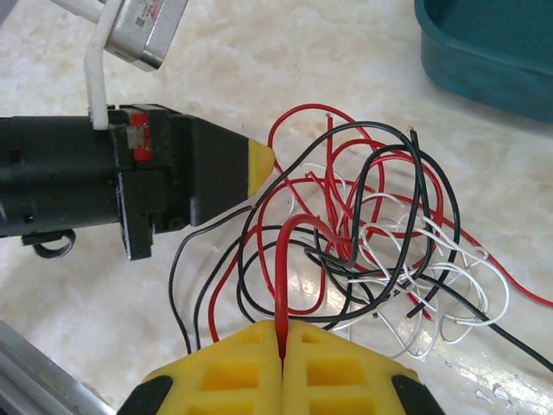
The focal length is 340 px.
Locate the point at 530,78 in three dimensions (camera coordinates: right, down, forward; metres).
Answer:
(0.150, -0.079, 0.199)

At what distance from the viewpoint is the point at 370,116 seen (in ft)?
0.925

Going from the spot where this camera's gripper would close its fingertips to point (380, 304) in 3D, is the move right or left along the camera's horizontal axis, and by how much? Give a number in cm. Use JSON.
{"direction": "right", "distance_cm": 7.2}

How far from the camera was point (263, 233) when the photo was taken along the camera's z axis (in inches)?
10.84

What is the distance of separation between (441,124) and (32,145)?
0.265m

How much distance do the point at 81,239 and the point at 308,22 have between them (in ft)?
0.992

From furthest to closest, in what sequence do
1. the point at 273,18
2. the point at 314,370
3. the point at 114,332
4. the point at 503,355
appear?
the point at 273,18 → the point at 114,332 → the point at 503,355 → the point at 314,370

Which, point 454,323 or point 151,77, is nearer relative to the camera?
point 454,323

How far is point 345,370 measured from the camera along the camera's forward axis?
0.232ft

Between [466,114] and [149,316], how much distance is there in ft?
0.985

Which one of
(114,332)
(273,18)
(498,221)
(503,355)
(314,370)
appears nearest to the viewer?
(314,370)

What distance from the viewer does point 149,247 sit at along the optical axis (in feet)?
0.508

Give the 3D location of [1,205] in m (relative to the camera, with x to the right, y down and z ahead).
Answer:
(-0.115, -0.002, 0.140)

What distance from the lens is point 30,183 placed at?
14.3cm

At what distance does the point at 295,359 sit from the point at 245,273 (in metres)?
0.203

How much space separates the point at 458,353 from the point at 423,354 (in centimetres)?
2.1

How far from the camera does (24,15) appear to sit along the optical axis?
46.2cm

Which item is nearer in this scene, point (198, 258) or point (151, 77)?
point (198, 258)

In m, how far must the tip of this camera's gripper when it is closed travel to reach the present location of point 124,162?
0.099

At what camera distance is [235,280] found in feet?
0.887

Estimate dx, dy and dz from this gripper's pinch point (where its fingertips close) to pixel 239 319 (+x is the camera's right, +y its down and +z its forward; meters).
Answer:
(-0.029, 0.048, 0.167)

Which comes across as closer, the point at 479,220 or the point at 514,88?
the point at 514,88

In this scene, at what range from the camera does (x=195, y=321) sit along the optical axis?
0.868ft

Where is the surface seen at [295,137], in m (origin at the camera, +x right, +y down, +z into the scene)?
(0.016, -0.064, 0.295)

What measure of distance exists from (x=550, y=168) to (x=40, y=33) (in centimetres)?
57.9

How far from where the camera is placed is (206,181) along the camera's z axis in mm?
182

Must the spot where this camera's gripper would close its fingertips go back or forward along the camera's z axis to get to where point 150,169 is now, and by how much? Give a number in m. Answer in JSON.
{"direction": "forward", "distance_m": 0.056}
